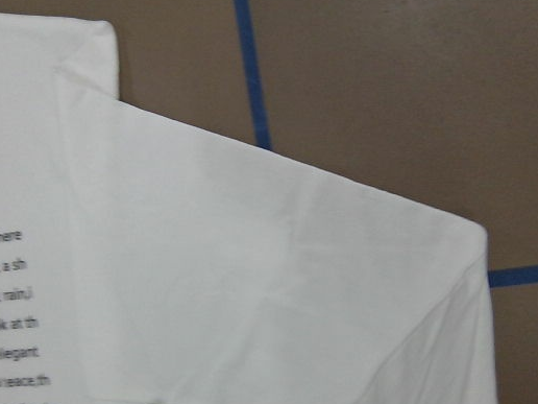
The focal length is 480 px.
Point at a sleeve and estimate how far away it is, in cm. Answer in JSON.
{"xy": [265, 294], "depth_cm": 31.7}
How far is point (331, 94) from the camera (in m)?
0.301
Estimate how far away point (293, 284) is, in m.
0.311
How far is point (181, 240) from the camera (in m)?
0.334
